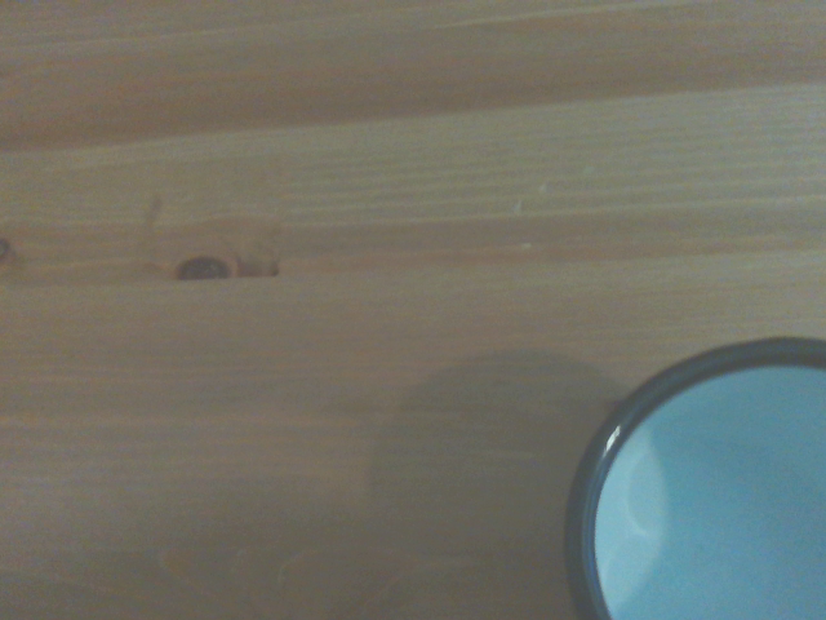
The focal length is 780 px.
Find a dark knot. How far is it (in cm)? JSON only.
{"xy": [204, 268], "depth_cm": 27.0}
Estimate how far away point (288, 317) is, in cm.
26.1
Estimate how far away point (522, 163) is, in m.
0.26
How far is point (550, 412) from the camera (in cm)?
24.0
